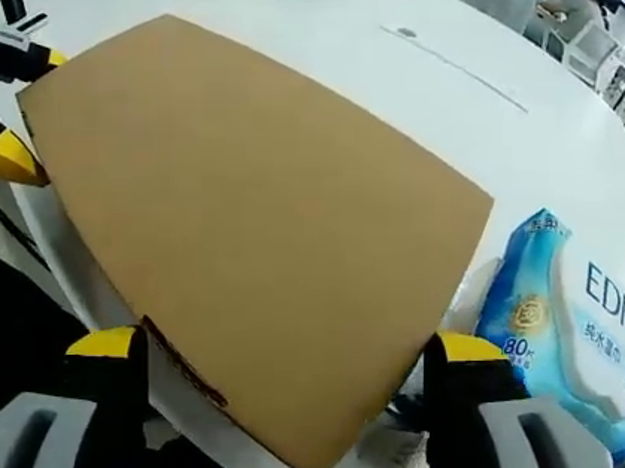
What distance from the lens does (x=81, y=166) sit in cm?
12.1

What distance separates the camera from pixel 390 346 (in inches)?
4.13

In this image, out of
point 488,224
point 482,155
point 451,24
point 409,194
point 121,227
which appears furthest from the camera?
point 451,24

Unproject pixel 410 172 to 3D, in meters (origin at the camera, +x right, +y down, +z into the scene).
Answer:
(0.049, -0.029, 0.148)

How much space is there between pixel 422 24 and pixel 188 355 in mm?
676

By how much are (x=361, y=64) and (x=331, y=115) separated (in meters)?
0.267

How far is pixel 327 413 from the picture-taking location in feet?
0.297

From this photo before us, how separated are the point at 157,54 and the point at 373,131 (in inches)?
6.06

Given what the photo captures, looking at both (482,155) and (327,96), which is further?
(482,155)

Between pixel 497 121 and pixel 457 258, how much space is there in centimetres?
34.3

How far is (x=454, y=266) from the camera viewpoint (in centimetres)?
12.5

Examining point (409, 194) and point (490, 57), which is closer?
point (409, 194)

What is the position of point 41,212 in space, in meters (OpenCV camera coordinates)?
(-0.227, -0.010, 0.193)

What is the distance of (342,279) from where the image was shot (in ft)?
0.378

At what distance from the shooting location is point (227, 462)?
0.482 ft

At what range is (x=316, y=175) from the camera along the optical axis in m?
0.137

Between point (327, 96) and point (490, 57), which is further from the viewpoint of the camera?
point (490, 57)

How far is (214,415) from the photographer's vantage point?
160 mm

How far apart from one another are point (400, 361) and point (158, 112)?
0.161 m

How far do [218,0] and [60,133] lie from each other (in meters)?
0.480

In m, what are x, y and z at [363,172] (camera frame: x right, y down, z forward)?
(0.024, -0.028, 0.142)

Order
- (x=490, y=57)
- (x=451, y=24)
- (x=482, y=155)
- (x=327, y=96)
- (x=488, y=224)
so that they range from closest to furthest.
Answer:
(x=327, y=96)
(x=488, y=224)
(x=482, y=155)
(x=490, y=57)
(x=451, y=24)

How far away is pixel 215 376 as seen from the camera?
0.091 metres
